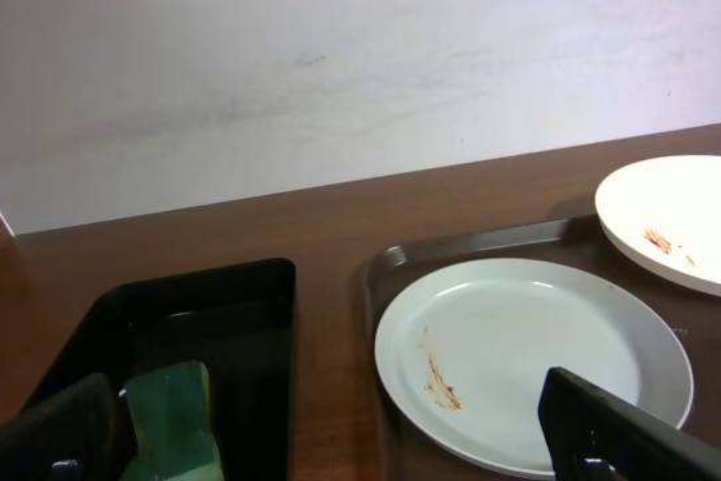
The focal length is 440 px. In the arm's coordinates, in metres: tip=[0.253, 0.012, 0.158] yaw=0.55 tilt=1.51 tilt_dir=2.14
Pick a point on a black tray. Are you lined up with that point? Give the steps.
Black tray: at (710, 321)
Where the gripper would land if lowered vertically: below the image
Gap right in the image: about 0.239 m
Gap up in the image: about 0.166 m
Image right, in the arm's axes = (cos(yaw), sin(yaw)) = (cos(0.55), sin(0.55)) = (0.853, 0.523)
Image up, in the arm's axes = (-sin(yaw), cos(yaw)) = (-0.523, 0.853)
Move = gap right * image right + gap up * image up = 0.239 * (0.853, 0.523) + 0.166 * (-0.523, 0.853) = (0.117, 0.267) m
New position = tip + move = (0.253, 0.012) + (0.117, 0.267) = (0.370, 0.279) m
Length of the move = sqrt(0.117^2 + 0.267^2) = 0.292 m
Lined up (within 0.02 m)? 0.292 >= 0.02, so no
